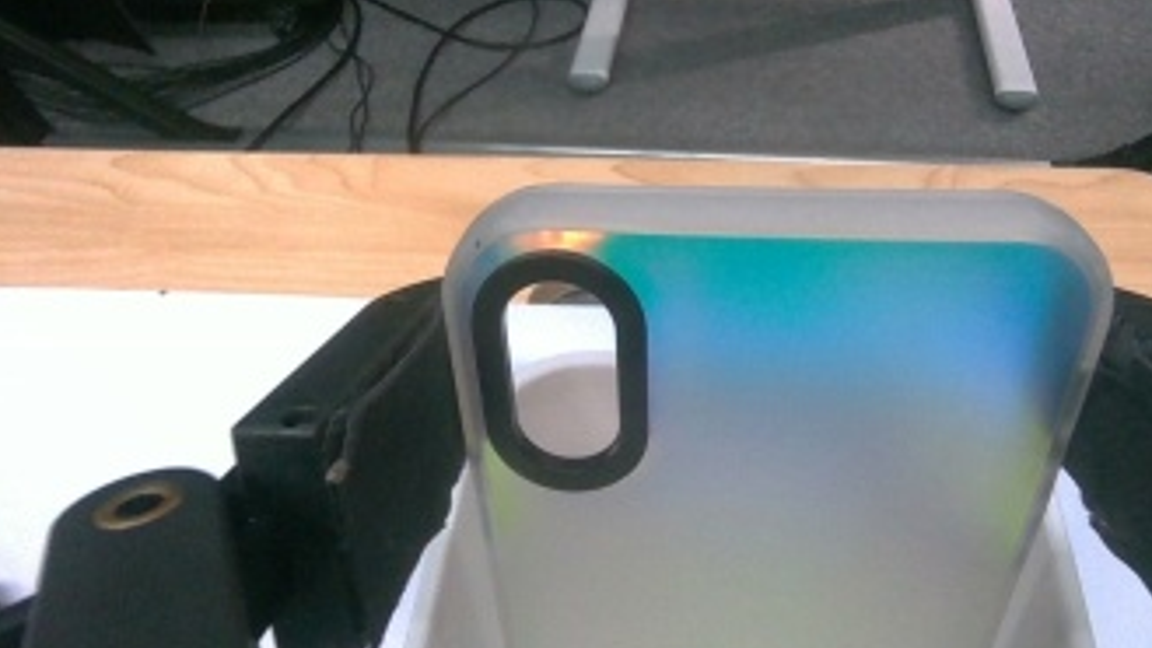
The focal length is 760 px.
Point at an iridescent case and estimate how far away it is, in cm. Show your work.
Pixel: (761, 555)
Endpoints: (470, 444), (1062, 444)
Size in pixels = 1062 - 470 = 592 px
Physical size: about 6.2 cm
Depth = focal length * physical size / size in pixels = 760 * 6.2 / 592 = 8.0 cm
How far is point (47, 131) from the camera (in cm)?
130.8
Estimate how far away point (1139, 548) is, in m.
0.08
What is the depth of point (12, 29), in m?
1.15
